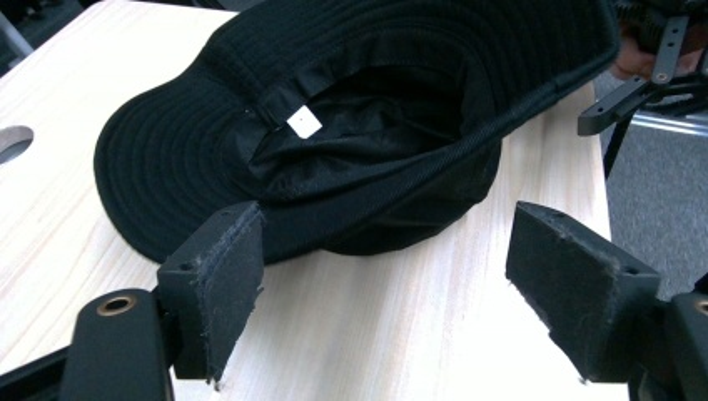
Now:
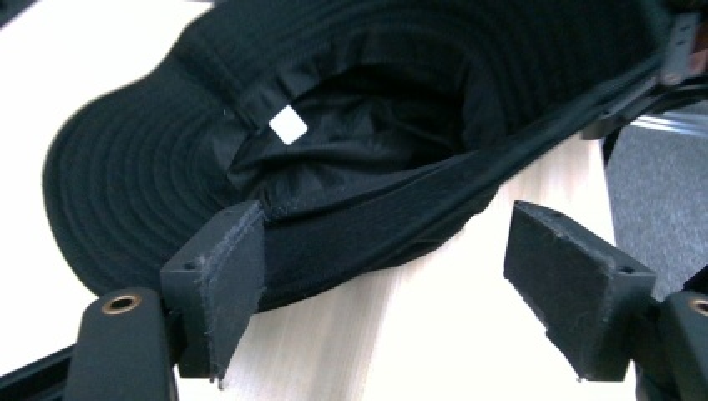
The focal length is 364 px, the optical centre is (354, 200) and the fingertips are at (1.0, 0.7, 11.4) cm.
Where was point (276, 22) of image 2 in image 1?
[294, 28]
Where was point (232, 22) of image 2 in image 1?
[255, 29]
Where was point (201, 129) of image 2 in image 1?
[225, 125]
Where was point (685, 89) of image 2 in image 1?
[676, 87]
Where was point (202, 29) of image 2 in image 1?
[228, 35]
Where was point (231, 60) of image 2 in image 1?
[253, 64]
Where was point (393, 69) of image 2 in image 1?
[400, 70]
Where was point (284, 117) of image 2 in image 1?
[301, 116]
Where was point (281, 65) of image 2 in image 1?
[298, 68]
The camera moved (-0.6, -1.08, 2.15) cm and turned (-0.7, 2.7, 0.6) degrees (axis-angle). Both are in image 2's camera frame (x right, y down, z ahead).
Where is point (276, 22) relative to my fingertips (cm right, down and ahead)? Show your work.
Same point in image 1: (294, 28)
Lens distortion: small
Without the rotation = (294, 28) rotated by (0.7, -2.7, -0.6) degrees = (274, 22)
Disparity in x = 274 - 276 = -2 px, too small to triangulate
Depth ≈ 26.6 cm
Right of the camera = (x - centre x) · depth / focal length = (276 - 354) · 26.6 / 364 = -5.7 cm
Down from the camera = (y - centre y) · depth / focal length = (22 - 200) · 26.6 / 364 = -13.0 cm
Offset = (right, down, depth) - fingertips = (-5.7, -13.0, 26.6) - (1.0, 0.7, 11.4) = (-6.7, -13.7, 15.2) cm
Between the fingers? no
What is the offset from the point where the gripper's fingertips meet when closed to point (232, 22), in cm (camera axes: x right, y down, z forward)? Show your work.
Same point in image 1: (255, 29)
Lens distortion: small
Without the rotation = (255, 29) rotated by (0.7, -2.7, -0.6) degrees = (234, 22)
Disparity in x = 234 - 232 = 2 px, too small to triangulate
Depth ≈ 26.5 cm
Right of the camera = (x - centre x) · depth / focal length = (232 - 354) · 26.5 / 364 = -8.9 cm
Down from the camera = (y - centre y) · depth / focal length = (22 - 200) · 26.5 / 364 = -13.0 cm
Offset = (right, down, depth) - fingertips = (-8.9, -13.0, 26.5) - (1.0, 0.7, 11.4) = (-9.9, -13.7, 15.1) cm
Between the fingers? no
